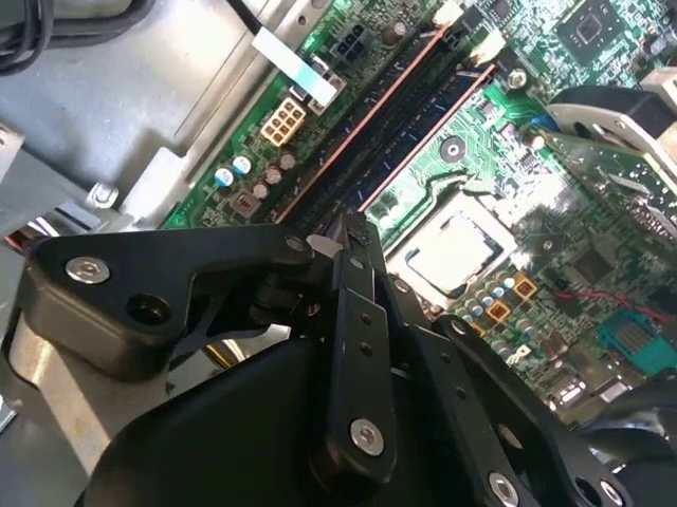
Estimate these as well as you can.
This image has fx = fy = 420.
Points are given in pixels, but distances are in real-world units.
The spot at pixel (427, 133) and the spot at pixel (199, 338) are 0.109 m apart.
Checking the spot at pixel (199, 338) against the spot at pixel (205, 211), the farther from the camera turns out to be the spot at pixel (205, 211).
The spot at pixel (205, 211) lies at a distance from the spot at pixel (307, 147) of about 0.059 m.
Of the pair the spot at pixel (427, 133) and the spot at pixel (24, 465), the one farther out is the spot at pixel (24, 465).
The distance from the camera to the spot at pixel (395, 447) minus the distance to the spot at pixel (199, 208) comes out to -0.136 m.
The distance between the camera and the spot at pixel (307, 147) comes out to 0.182 m.
